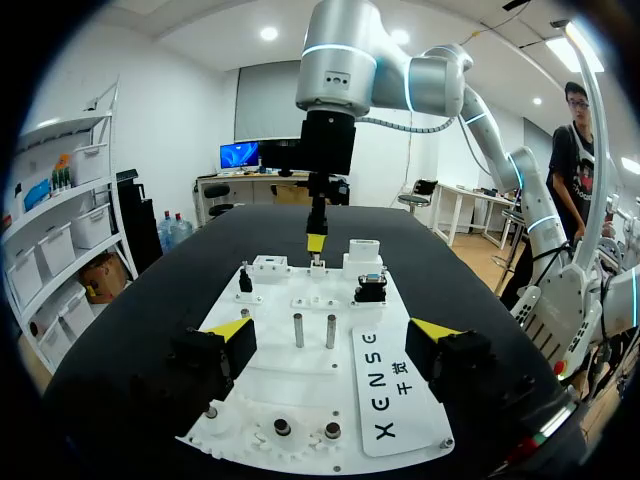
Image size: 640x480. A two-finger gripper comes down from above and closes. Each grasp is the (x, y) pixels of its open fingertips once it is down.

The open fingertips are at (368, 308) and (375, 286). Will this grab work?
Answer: Yes

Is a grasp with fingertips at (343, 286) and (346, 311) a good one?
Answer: No

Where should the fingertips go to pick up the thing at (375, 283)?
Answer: [[342, 292], [398, 299]]

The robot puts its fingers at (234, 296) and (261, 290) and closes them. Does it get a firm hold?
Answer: Yes

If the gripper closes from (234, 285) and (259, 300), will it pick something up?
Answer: Yes

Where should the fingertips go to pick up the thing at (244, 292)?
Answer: [[234, 291], [261, 291]]

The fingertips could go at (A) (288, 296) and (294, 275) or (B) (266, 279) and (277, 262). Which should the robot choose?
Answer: B

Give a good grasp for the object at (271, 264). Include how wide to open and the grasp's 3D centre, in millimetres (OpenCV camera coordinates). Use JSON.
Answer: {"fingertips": [[247, 271], [293, 268]], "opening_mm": 77, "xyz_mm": [-95, 42, 328]}

